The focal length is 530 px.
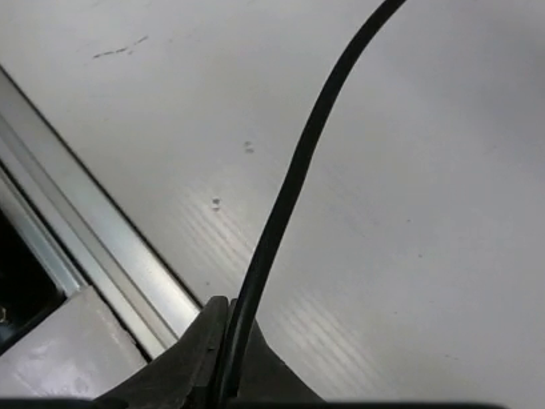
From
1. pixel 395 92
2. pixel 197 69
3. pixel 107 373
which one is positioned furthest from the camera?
pixel 197 69

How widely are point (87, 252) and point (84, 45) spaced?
15.6cm

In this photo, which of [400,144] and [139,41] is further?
[139,41]

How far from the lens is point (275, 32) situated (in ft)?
1.183

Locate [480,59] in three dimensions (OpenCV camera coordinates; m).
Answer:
(0.129, -0.090, 0.337)

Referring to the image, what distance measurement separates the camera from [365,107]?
0.330 metres

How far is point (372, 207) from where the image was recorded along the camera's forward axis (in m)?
0.302

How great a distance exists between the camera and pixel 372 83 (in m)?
0.337

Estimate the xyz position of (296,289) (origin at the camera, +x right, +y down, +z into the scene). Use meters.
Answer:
(0.013, 0.047, 0.286)

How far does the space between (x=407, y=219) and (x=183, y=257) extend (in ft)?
0.423

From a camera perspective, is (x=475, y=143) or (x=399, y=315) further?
(x=475, y=143)

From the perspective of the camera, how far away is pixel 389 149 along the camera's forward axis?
0.316m

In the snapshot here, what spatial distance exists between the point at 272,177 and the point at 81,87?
151mm

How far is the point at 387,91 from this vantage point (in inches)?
13.11

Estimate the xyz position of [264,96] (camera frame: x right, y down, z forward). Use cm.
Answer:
(-0.6, -6.8, 34.0)

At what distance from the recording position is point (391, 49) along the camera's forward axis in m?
0.346

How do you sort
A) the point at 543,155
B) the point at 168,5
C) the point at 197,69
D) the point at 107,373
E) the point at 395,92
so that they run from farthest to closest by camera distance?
the point at 168,5
the point at 197,69
the point at 395,92
the point at 543,155
the point at 107,373

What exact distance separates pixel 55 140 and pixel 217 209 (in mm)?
127

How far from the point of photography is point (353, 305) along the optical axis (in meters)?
0.279

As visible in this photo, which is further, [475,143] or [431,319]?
[475,143]

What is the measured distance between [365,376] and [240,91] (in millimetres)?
192

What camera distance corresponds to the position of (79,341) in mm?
277

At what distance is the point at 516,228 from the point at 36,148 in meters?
0.301
